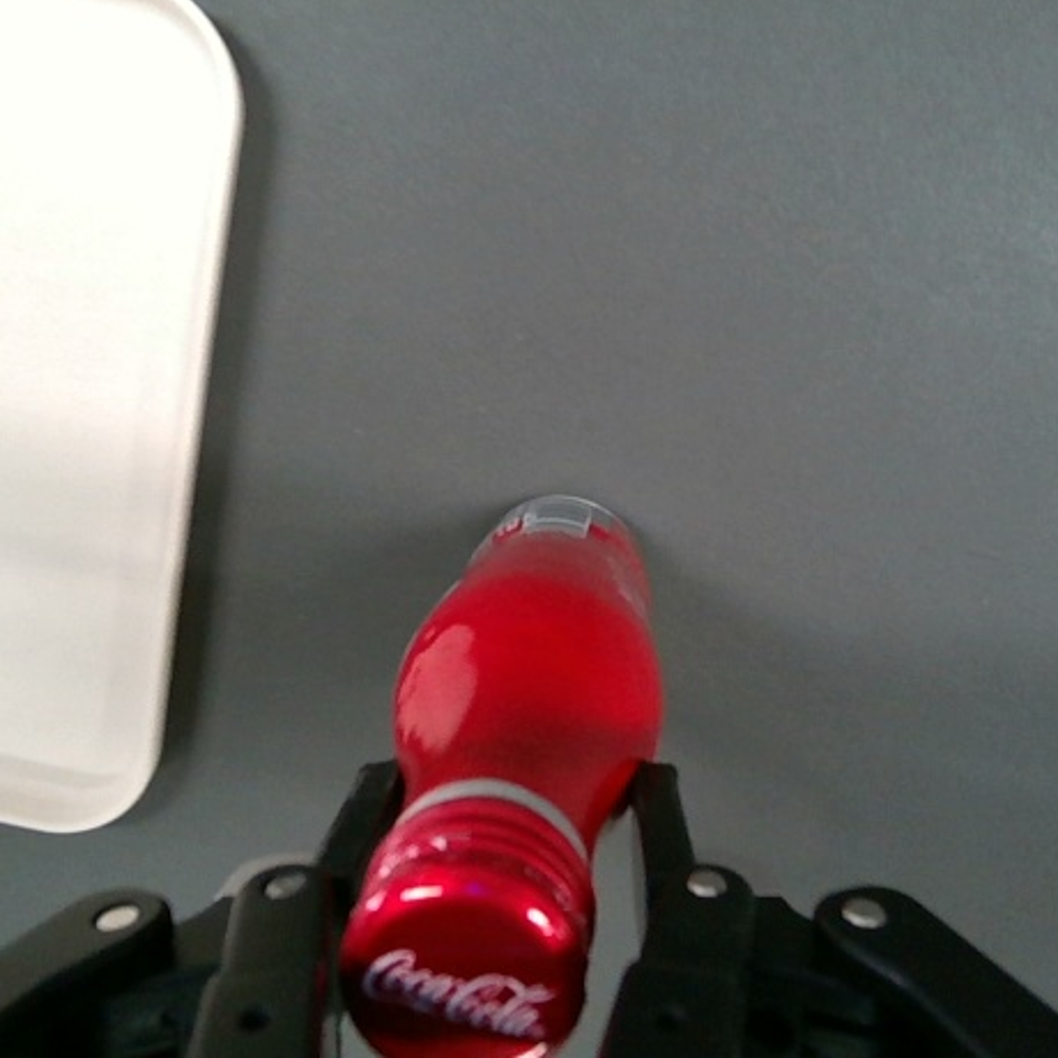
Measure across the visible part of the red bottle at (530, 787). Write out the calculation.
Physical size ≈ 3.7 cm
Edges: (398, 759), (616, 806)
Apparent size = √((616 − 398)² + (806 − 759)²) = 223 px
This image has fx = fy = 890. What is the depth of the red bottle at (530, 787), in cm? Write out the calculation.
Distance from the camera = focal length × physical size ÷ apparent size = 890 × 3.7 ÷ 223 = 14.8 cm
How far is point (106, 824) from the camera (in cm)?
31.0
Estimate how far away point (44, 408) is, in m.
0.28
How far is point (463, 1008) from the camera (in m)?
0.11
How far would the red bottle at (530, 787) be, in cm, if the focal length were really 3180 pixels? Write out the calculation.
Distance from the camera = focal length × physical size ÷ apparent size = 3180 × 3.7 ÷ 223 = 52.8 cm
